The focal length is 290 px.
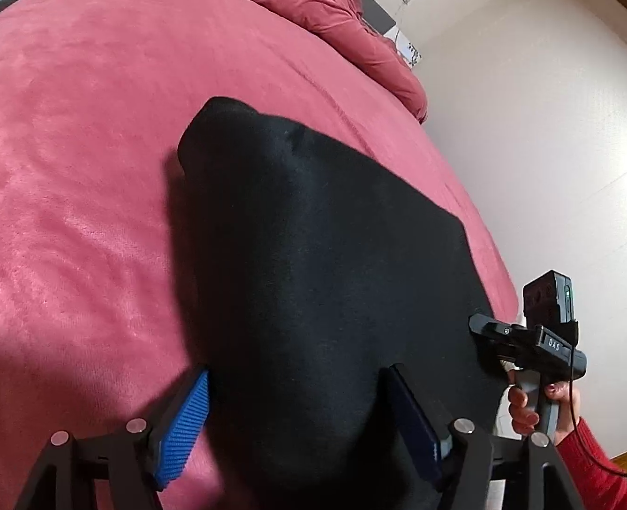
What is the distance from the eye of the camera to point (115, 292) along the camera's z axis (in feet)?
0.341

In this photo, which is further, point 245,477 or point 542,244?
point 542,244

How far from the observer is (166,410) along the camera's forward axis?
78 millimetres

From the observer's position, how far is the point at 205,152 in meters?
0.138

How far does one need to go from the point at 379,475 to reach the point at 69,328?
14.2 cm

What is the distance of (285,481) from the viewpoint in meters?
0.088

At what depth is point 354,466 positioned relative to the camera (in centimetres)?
9.2

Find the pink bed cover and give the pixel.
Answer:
(47,195)

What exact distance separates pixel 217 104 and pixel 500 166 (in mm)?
2045

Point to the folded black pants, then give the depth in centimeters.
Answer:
[305, 265], 12.2 centimeters

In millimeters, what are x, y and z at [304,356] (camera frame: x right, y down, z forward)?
(-3, 37, 103)

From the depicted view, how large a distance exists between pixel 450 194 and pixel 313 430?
846 millimetres

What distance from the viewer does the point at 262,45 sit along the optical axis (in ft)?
1.300

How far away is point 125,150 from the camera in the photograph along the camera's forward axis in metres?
0.137

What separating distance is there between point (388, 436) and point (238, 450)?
0.065 metres

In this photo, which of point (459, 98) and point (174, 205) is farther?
point (459, 98)

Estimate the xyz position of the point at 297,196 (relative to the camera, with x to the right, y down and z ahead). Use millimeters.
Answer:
(-7, -26, 129)

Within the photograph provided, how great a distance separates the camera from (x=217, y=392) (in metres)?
0.108

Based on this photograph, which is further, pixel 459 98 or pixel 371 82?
pixel 459 98
